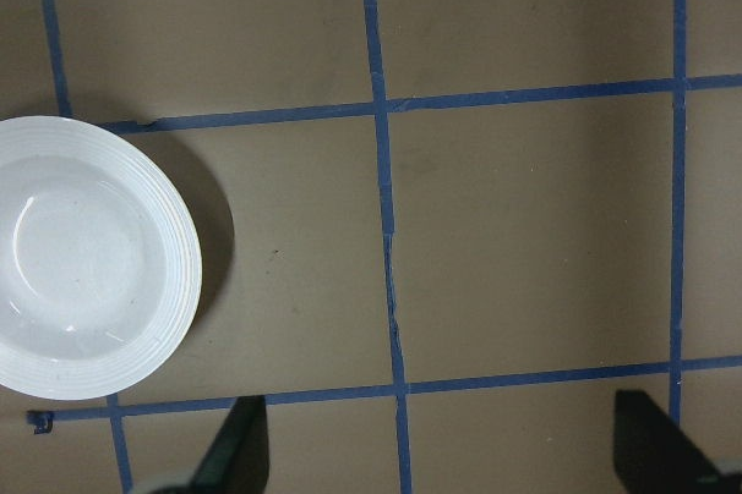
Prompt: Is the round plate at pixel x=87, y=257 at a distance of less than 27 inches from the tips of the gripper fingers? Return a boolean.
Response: True

